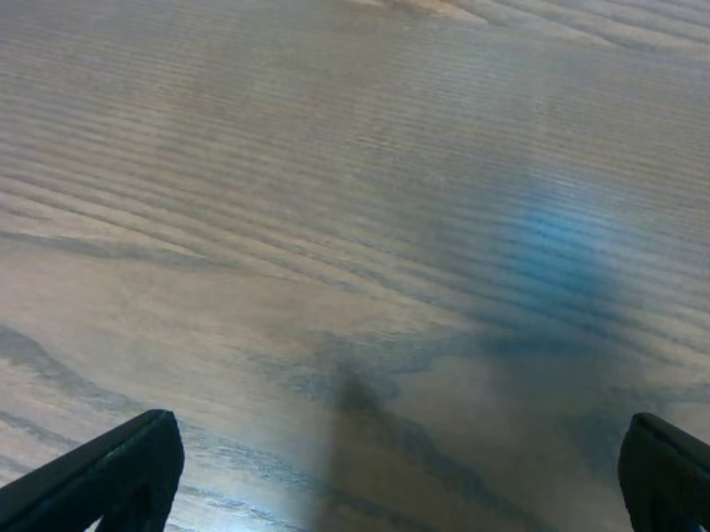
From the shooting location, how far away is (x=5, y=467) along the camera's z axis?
184 millimetres

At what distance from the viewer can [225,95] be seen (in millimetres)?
258

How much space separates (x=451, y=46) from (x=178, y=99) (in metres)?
0.150

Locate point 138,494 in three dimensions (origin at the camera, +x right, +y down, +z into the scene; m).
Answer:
(-0.037, 0.040, 0.086)

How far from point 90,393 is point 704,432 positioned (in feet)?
0.768

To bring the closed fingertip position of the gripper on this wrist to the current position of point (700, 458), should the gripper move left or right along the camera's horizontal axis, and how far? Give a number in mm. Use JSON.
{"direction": "right", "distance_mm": 45}

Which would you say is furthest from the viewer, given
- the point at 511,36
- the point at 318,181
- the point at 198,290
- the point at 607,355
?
the point at 511,36

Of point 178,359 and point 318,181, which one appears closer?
point 178,359

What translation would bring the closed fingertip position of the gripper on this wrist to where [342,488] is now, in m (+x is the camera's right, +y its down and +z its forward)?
(-0.012, 0.045, 0.076)

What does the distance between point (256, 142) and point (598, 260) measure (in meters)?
0.170

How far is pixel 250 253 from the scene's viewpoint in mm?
215

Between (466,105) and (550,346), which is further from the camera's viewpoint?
(466,105)

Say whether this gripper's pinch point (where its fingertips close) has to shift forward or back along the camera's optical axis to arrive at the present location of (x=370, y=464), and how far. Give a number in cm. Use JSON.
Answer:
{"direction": "forward", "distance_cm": 7.9}

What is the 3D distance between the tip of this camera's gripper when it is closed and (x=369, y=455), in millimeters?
87

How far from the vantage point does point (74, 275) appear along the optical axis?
217 mm

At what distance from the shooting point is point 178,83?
10.39 inches

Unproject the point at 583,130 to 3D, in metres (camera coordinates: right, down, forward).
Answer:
(0.115, -0.068, 0.232)

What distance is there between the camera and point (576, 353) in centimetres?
18.4

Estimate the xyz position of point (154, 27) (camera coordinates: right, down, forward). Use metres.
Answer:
(-0.114, -0.137, 0.285)

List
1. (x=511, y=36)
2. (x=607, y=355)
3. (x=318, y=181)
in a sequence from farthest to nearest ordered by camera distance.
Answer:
(x=511, y=36) → (x=318, y=181) → (x=607, y=355)

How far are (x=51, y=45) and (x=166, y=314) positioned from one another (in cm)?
18.8

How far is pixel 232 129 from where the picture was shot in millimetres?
247

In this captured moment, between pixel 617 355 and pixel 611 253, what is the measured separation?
4.6 cm

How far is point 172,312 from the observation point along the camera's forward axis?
0.206 m

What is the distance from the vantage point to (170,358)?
19.7cm

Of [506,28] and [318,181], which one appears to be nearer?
[318,181]

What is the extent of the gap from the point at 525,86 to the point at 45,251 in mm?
245
